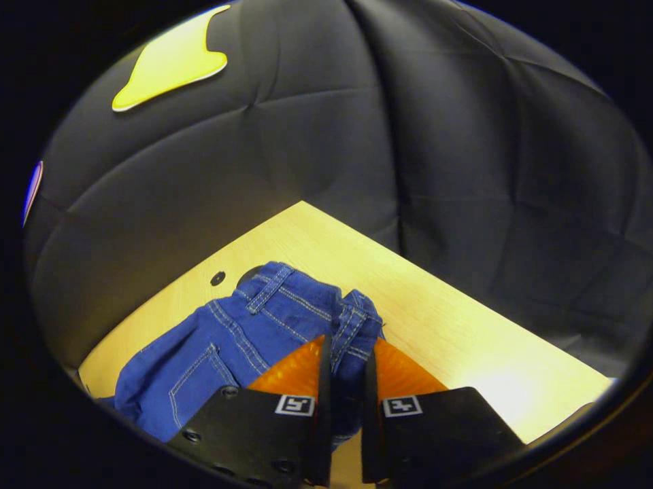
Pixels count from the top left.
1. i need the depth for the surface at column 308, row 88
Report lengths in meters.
0.246 meters
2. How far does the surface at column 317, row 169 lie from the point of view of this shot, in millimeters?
373 millimeters
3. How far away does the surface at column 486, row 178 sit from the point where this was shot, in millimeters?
360 millimeters
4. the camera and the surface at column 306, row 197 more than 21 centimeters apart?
yep
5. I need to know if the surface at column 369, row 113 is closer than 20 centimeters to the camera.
nope
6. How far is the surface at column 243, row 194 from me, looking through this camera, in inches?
12.7 inches
